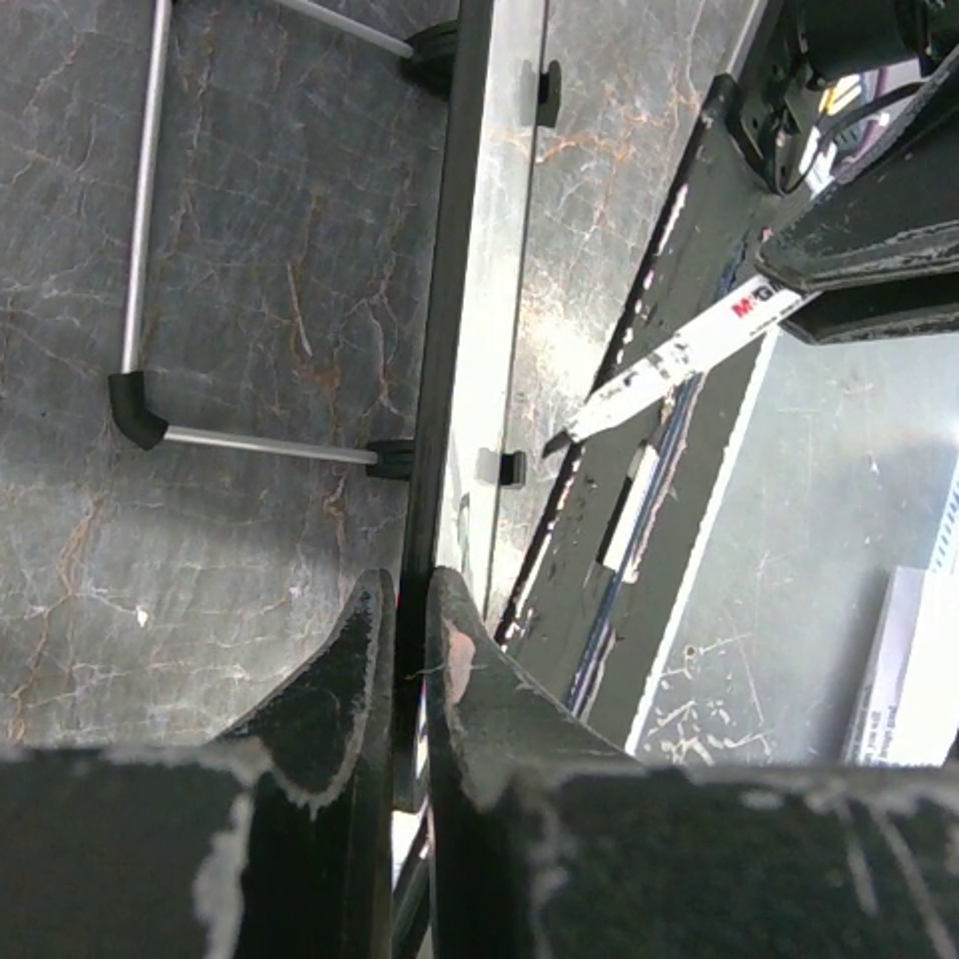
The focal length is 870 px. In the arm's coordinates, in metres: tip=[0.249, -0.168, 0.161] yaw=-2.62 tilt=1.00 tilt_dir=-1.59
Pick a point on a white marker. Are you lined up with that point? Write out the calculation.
White marker: pixel (760, 304)
Where the gripper would land if lowered vertically: (104, 512)
Error right in the image ≈ 0.065 m
Error up in the image ≈ 0.050 m
Image right, in the arm's axes = (cos(yaw), sin(yaw)) = (cos(-2.62), sin(-2.62)) = (-0.867, -0.498)
Image up, in the arm's axes = (-sin(yaw), cos(yaw)) = (0.498, -0.867)
Move = error right * image right + error up * image up = 0.065 * (-0.867, -0.498) + 0.050 * (0.498, -0.867) = (-0.031, -0.076) m
Target = tip + move = (0.249, -0.168) + (-0.031, -0.076) = (0.218, -0.244) m
Distance to move = sqrt((-0.031)^2 + (-0.076)^2) = 0.082 m
Lined up (within 0.02 m)? 0.082 >= 0.02, so no
